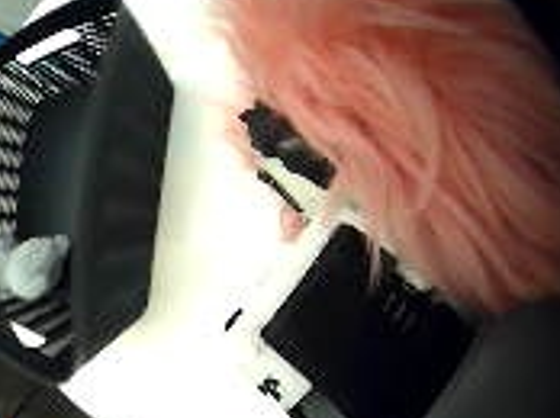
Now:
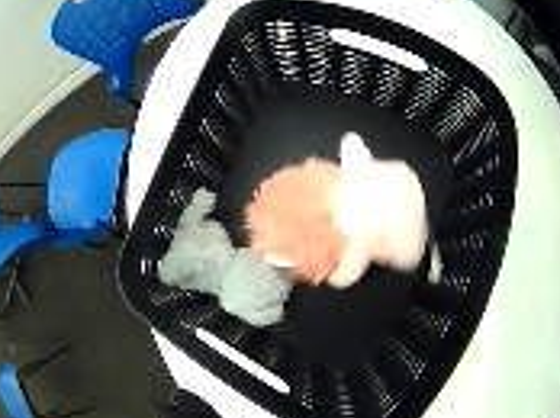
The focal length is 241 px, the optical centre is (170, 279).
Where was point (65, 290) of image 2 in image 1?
hidden
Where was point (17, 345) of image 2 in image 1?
[1, 401]
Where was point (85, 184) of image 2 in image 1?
out of view
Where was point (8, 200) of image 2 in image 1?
out of view
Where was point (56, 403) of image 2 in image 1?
out of view
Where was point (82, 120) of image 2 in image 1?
out of view
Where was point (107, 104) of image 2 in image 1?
hidden
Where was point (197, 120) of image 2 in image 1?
out of view
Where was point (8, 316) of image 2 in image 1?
out of view
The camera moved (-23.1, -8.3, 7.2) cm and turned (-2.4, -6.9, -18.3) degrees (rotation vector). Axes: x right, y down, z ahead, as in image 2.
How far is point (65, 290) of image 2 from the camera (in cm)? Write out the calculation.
In image 1: hidden, so can't triangulate
Depth by eye ≈ 180.7 cm
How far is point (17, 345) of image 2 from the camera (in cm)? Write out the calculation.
In image 1: (1, 401)
Lens distortion: too large to triangulate
Depth by eye ≈ 228.5 cm
